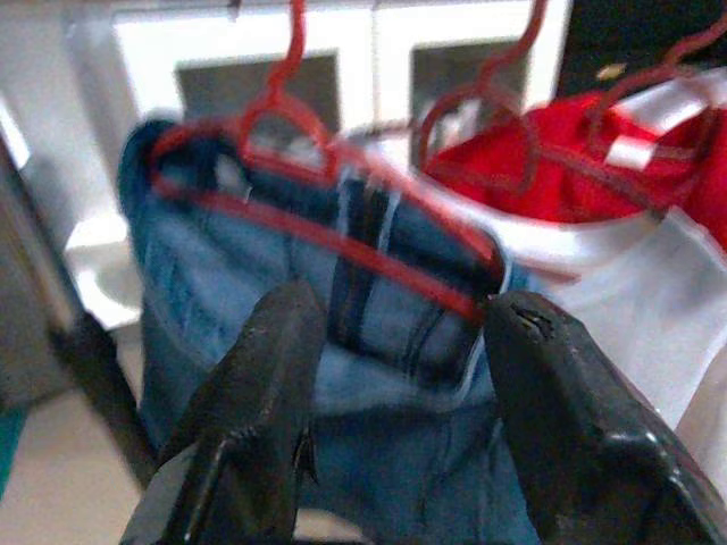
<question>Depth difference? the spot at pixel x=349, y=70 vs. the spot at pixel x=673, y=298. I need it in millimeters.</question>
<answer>about 494 mm</answer>
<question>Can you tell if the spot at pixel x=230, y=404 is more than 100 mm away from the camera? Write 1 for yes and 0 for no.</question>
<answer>0</answer>
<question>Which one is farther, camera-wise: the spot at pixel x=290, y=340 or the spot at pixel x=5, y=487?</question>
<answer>the spot at pixel x=5, y=487</answer>
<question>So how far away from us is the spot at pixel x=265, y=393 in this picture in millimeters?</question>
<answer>about 65 mm</answer>
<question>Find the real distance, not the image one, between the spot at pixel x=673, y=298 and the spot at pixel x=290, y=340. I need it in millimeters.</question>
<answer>about 265 mm</answer>
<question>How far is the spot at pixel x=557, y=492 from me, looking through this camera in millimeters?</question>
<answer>about 68 mm</answer>
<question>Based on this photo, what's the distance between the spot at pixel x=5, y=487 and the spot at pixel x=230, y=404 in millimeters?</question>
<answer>about 1044 mm</answer>
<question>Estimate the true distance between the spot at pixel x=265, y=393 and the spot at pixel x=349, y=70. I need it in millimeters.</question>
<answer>about 774 mm</answer>
